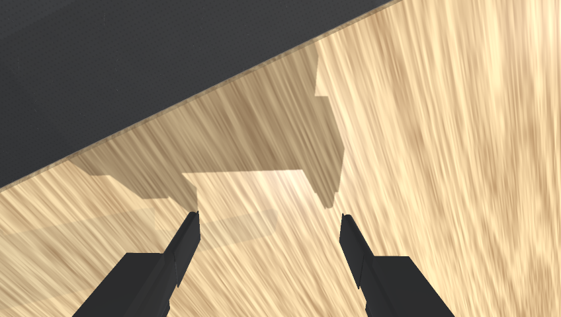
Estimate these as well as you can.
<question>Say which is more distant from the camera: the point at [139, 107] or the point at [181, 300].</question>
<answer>The point at [139, 107]</answer>
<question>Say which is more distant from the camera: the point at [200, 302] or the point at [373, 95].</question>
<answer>The point at [200, 302]</answer>
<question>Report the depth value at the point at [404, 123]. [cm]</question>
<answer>16.7 cm</answer>
